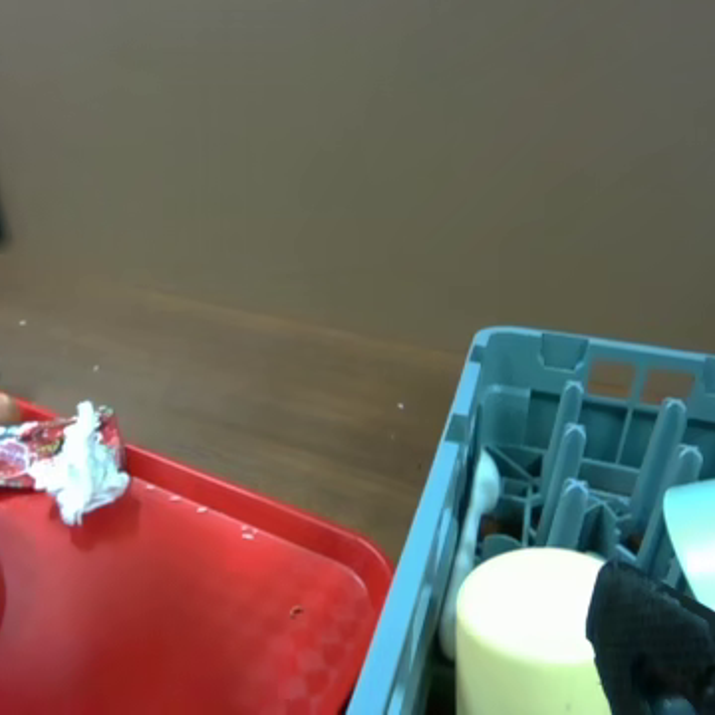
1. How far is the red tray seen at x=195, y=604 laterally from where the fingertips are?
0.047m left
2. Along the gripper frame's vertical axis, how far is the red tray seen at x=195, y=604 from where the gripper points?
0.186m down
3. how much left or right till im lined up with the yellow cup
0.071m right
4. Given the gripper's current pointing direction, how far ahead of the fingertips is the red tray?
About 0.179m
